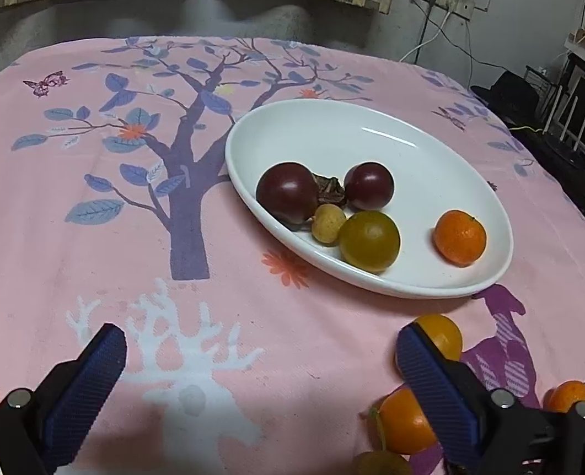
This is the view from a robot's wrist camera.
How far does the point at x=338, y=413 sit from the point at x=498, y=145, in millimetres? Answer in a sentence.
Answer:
The straight-line distance between the point at x=498, y=145 and the point at x=338, y=413 is 492 millimetres.
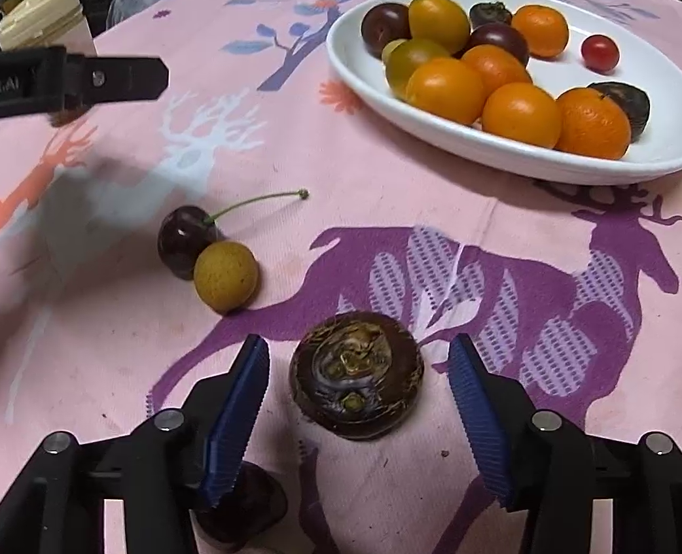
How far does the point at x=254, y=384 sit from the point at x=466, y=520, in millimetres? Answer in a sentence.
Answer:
The straight-line distance between the point at x=466, y=520 and the point at x=254, y=384 is 77 millimetres.
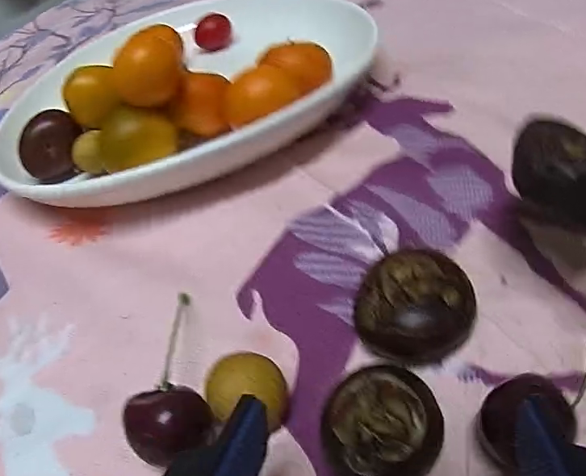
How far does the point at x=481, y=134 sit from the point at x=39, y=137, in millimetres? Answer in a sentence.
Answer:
The straight-line distance between the point at x=39, y=137 and the point at x=481, y=134 is 239 millimetres.
